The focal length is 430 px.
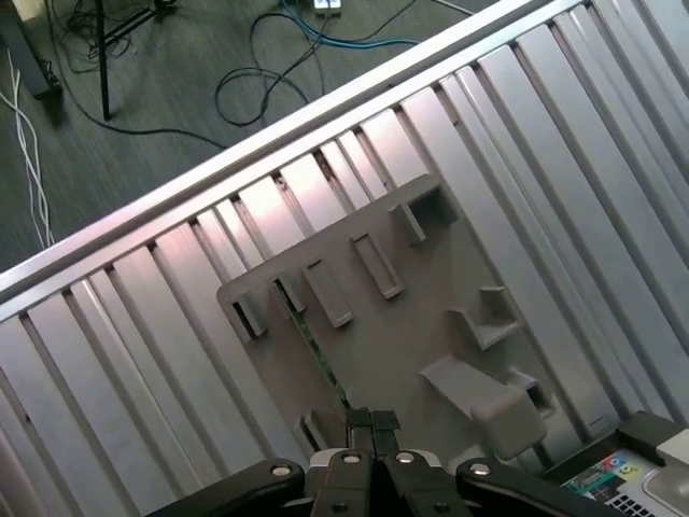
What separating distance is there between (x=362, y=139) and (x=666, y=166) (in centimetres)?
27.0

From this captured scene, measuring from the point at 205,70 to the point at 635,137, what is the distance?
1138mm

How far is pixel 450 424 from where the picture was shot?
1.155ft

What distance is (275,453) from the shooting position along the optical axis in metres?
0.351

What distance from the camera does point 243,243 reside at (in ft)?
1.173

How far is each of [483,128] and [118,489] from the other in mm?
430

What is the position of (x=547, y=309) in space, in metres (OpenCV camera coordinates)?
(0.175, 0.038, 0.363)

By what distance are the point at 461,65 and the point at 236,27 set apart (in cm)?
105.6

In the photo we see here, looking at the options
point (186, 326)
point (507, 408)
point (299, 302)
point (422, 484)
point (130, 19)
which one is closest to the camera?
point (422, 484)

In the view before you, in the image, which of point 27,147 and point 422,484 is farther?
point 27,147

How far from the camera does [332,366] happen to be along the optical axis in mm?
349

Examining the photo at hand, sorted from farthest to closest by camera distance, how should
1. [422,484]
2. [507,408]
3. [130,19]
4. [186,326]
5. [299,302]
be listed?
[130,19] → [186,326] → [299,302] → [507,408] → [422,484]

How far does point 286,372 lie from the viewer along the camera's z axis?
348mm

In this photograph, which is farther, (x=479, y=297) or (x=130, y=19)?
(x=130, y=19)

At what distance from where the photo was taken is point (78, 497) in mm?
344

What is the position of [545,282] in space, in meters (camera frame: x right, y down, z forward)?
(0.174, 0.015, 0.365)

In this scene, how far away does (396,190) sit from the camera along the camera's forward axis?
1.165ft

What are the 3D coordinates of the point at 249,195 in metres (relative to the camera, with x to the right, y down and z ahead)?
(-0.079, -0.058, 0.359)

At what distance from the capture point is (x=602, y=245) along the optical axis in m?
0.367

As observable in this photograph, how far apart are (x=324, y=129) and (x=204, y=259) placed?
0.489 feet

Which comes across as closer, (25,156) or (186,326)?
(186,326)

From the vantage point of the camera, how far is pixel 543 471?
35.3 cm

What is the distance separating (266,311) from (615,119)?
346mm
